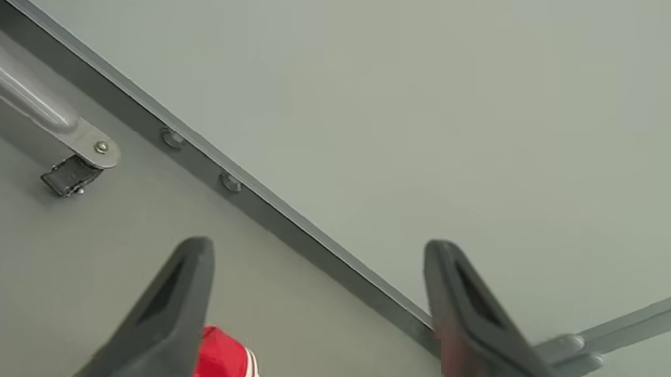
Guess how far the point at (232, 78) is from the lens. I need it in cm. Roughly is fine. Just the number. 63
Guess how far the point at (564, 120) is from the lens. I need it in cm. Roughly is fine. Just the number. 63
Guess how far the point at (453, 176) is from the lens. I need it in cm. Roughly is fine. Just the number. 69
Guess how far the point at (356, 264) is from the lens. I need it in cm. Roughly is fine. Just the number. 81
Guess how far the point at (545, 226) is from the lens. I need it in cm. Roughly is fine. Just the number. 73
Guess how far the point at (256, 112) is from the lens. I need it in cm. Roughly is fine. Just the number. 66
